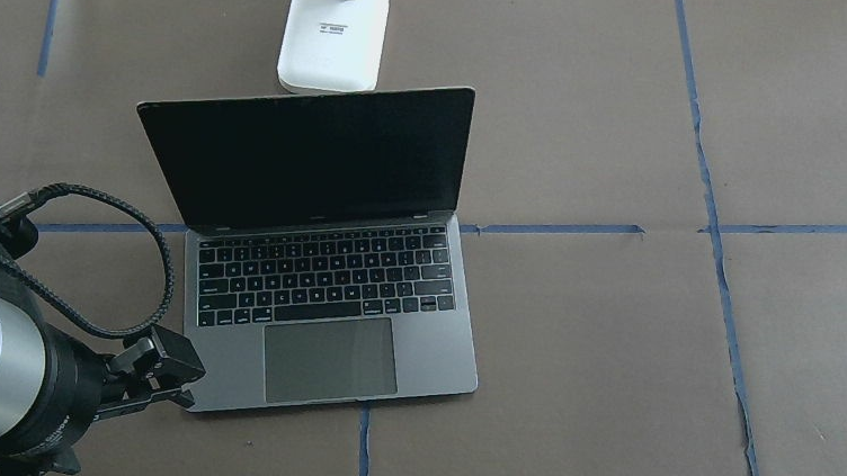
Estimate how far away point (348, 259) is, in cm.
87.1
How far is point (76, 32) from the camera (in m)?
0.982
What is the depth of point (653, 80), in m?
0.977
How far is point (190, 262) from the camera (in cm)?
86.9
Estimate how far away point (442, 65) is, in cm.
98.1
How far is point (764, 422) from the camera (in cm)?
82.1
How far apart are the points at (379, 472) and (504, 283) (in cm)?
25.1
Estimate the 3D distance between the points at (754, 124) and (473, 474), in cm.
55.1
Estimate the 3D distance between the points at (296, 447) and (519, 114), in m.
0.480
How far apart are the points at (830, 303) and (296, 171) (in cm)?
61.8
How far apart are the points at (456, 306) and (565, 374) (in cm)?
13.7
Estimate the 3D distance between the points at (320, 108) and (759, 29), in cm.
56.8
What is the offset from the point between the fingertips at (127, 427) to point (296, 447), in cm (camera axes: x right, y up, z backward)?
9.1, -5.5, -25.4
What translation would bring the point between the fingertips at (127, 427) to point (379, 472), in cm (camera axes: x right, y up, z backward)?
17.6, -7.8, -24.0
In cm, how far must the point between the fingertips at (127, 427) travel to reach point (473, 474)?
37.2
